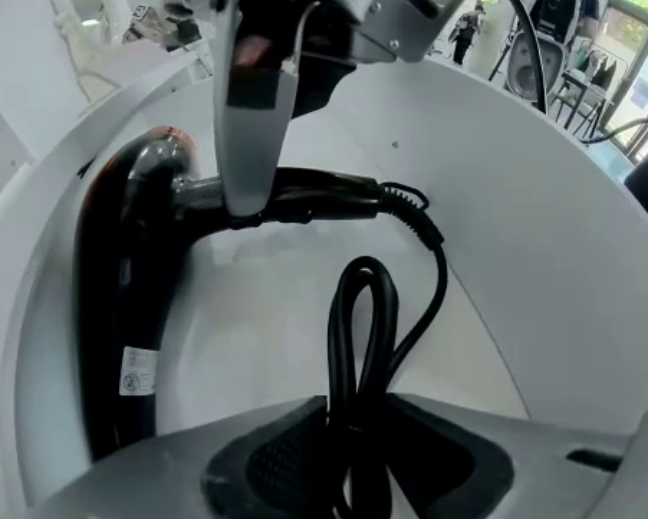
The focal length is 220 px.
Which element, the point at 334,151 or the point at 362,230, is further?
the point at 334,151

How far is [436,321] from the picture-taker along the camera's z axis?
130 mm

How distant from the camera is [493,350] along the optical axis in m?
0.11

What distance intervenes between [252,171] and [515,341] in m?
0.18

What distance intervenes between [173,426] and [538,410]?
24.1cm

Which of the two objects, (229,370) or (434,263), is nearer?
(229,370)

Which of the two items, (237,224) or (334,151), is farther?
(334,151)

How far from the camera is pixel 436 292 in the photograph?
0.14 metres

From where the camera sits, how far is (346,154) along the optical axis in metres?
0.23

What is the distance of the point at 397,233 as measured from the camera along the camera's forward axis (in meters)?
0.17

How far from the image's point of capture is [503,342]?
107 mm

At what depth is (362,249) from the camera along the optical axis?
163 mm

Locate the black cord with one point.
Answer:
(361, 354)

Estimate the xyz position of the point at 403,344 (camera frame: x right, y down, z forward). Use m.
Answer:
(0.049, 0.053, 0.124)

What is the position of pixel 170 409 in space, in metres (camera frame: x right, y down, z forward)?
(-0.106, 0.095, 0.110)

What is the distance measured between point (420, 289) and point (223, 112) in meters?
0.15

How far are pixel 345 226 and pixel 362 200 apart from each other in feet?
0.14

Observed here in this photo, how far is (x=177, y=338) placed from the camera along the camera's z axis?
13.8 centimetres
